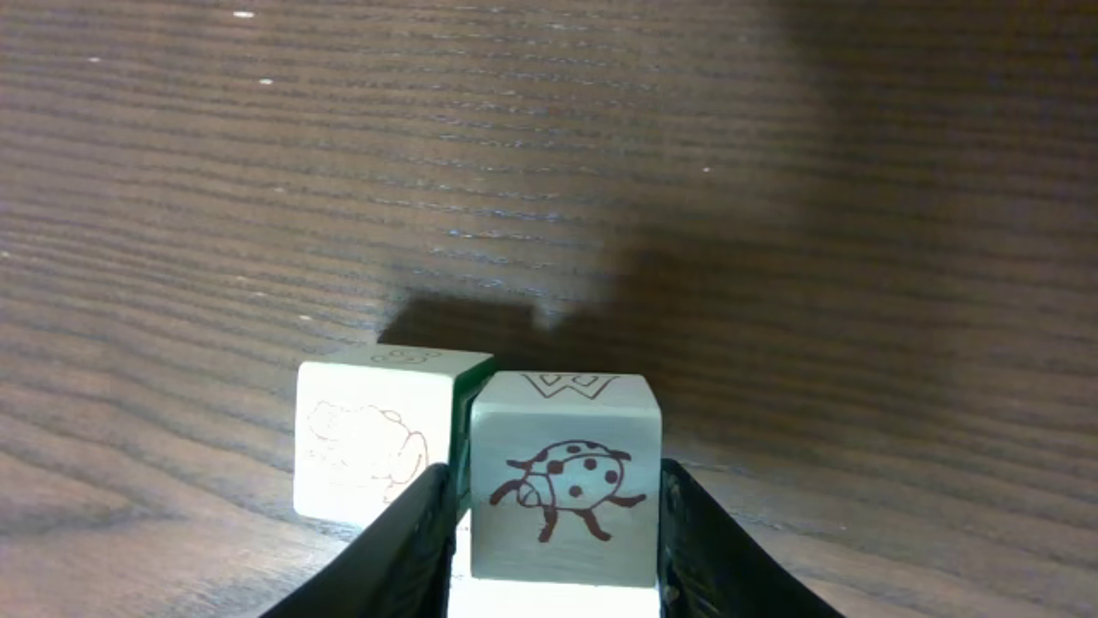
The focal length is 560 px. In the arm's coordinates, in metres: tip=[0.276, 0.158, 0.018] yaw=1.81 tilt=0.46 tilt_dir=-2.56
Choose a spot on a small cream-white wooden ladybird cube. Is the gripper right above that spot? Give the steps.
Small cream-white wooden ladybird cube: at (563, 467)
Spot straight below the gripper: (542, 511)
Gap right in the picture ≈ 0.004 m
Gap up in the picture ≈ 0.009 m
Picture right, in the arm's axes = (cos(yaw), sin(yaw)) = (cos(1.81), sin(1.81)) = (-0.237, 0.972)
Picture up, in the arm's axes = (-sin(yaw), cos(yaw)) = (-0.972, -0.237)
Move = gap right × picture right + gap up × picture up = 0.004 × (-0.237, 0.972) + 0.009 × (-0.972, -0.237) = (-0.010, 0.002) m
Target = tip + move = (0.276, 0.158) + (-0.010, 0.002) = (0.266, 0.160) m
Length of the move = √((-0.010)² + 0.002²) = 0.010 m
Lined up (within 0.02 m)? 0.010 < 0.02, so yes
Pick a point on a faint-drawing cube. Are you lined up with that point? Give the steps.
Faint-drawing cube: at (373, 436)
Spot straight below the gripper: (542, 511)
Gap right in the picture ≈ -0.030 m
Gap up in the picture ≈ 0.011 m
Picture right, in the arm's axes = (cos(yaw), sin(yaw)) = (cos(1.81), sin(1.81)) = (-0.237, 0.972)
Picture up, in the arm's axes = (-sin(yaw), cos(yaw)) = (-0.972, -0.237)
Move = gap right × picture right + gap up × picture up = -0.030 × (-0.237, 0.972) + 0.011 × (-0.972, -0.237) = (-0.004, -0.032) m
Target = tip + move = (0.276, 0.158) + (-0.004, -0.032) = (0.272, 0.126) m
Length of the move = √((-0.004)² + (-0.032)²) = 0.032 m
Lined up (within 0.02 m)? 0.032 ≥ 0.02, so no
